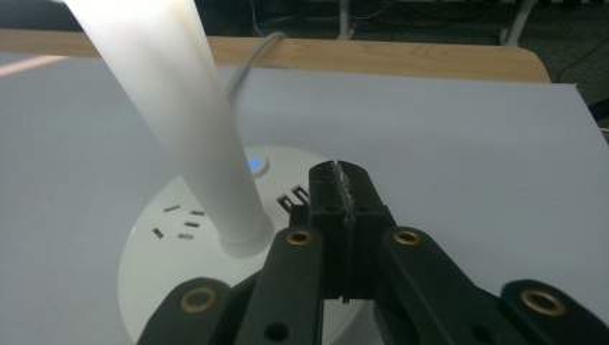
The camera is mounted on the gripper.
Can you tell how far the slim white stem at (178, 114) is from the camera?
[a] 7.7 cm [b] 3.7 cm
[a]
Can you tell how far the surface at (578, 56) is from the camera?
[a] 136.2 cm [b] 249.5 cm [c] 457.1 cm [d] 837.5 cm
[a]
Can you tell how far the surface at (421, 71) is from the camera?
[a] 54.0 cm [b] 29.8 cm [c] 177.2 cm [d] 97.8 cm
[b]
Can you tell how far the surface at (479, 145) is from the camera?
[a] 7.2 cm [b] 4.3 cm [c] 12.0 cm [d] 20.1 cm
[d]
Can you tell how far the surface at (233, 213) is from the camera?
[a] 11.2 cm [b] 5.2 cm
[a]
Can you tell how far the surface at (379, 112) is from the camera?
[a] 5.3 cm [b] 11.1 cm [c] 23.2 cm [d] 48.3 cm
[c]
